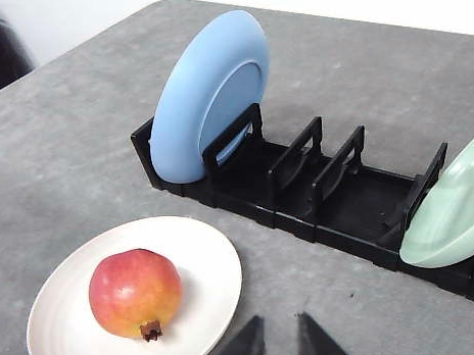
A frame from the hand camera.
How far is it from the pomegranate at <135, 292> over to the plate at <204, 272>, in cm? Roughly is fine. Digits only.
9
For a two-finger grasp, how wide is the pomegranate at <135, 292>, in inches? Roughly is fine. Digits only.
3
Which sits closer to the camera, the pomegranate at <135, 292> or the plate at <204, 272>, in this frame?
pomegranate
